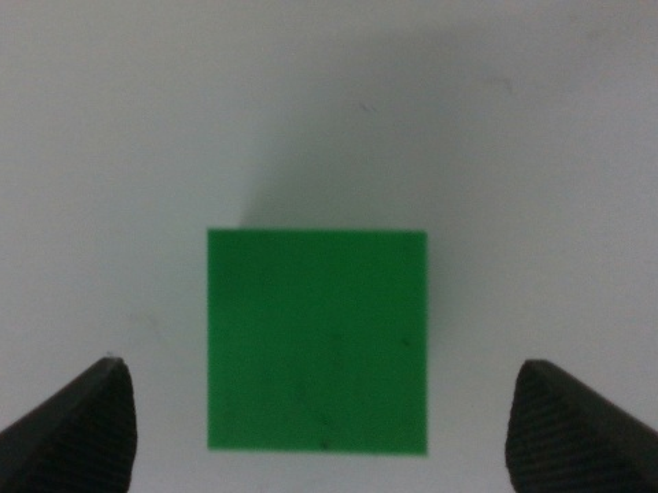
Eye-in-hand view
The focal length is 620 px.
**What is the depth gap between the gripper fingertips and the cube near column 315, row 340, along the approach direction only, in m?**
0.018 m

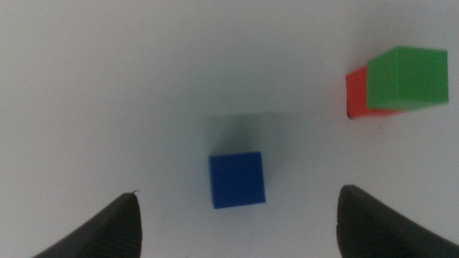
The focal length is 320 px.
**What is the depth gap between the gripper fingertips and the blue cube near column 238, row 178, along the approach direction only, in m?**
0.164 m

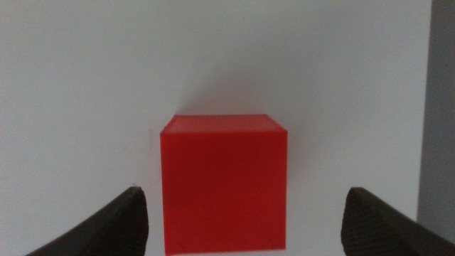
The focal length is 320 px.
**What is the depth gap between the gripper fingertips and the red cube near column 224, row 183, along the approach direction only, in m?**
0.006 m

